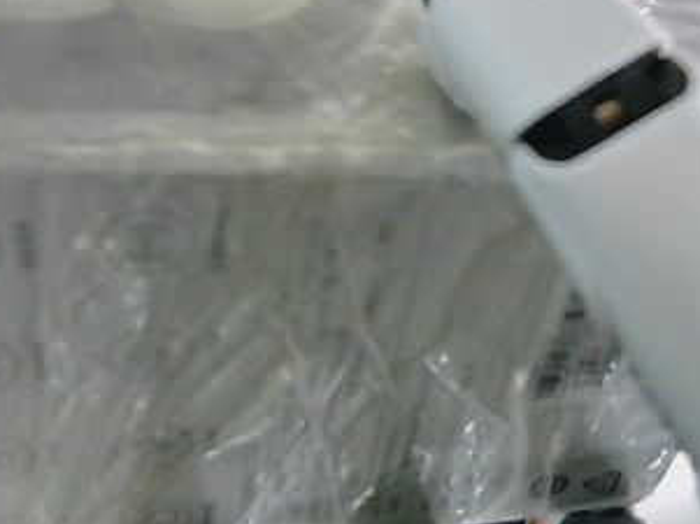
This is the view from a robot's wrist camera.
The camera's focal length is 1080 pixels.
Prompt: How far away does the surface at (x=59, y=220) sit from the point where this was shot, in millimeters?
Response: Around 119 mm

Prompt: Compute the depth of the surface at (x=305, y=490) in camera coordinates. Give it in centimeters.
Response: Around 16.2 cm

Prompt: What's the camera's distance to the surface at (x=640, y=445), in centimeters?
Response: Around 16.1 cm

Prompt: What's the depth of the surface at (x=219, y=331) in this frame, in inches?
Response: Around 5.3 in

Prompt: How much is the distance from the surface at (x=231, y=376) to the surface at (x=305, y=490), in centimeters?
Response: Around 3.0 cm

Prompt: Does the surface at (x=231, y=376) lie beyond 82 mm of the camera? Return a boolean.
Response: True

